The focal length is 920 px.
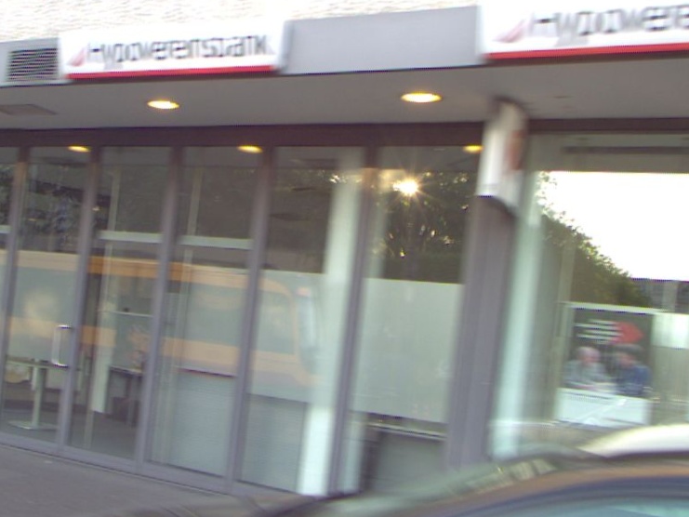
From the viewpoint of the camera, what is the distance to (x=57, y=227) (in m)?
15.3

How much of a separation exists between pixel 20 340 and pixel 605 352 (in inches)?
206

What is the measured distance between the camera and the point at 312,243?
1449 centimetres

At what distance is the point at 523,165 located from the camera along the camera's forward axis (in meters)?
6.94

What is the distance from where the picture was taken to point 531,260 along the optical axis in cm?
712

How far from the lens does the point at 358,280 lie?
7.31 metres

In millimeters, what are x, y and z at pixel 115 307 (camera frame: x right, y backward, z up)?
(-3171, -12449, -631)

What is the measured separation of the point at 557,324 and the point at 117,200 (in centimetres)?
699

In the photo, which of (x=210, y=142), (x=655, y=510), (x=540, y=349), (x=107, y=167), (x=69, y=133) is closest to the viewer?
(x=655, y=510)

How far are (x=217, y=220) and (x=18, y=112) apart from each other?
593 cm

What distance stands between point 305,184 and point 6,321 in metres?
3.52

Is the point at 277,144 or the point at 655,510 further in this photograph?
the point at 277,144

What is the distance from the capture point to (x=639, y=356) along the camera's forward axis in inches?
276

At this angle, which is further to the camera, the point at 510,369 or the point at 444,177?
the point at 444,177

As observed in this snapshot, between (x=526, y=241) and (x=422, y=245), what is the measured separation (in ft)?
21.8

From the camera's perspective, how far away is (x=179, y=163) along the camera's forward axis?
8.07 metres

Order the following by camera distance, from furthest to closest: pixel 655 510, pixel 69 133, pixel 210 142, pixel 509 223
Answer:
pixel 69 133 → pixel 210 142 → pixel 509 223 → pixel 655 510

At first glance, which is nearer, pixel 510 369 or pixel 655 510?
pixel 655 510

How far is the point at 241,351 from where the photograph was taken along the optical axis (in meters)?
7.62

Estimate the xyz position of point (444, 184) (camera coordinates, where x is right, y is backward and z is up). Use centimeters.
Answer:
(95, -934, 68)

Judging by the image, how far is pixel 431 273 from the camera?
13558mm

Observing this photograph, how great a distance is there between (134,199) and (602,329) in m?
7.25

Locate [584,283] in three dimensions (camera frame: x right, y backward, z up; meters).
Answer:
(2.19, -9.06, -0.24)
